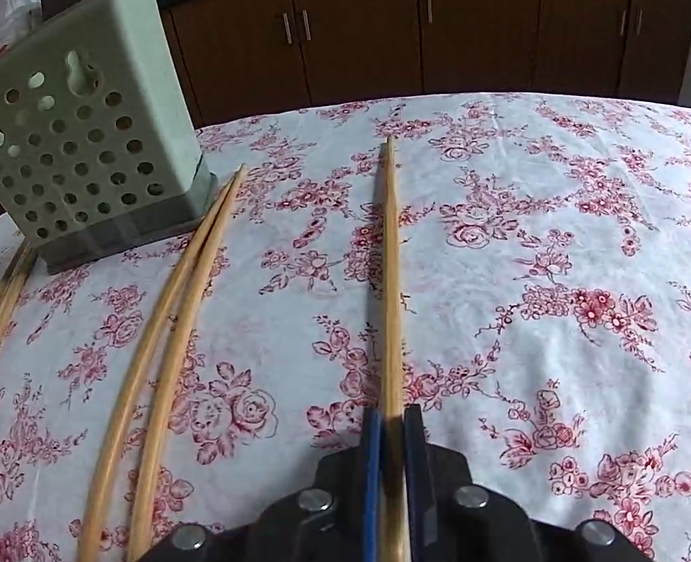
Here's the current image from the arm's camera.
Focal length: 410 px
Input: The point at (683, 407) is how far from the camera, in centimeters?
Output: 10.6
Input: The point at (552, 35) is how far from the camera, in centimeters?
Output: 109.1
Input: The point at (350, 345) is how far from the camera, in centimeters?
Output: 15.0
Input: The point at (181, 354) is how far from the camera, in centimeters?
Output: 15.7
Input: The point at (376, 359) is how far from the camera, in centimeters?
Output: 14.4
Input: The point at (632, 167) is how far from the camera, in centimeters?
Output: 21.5
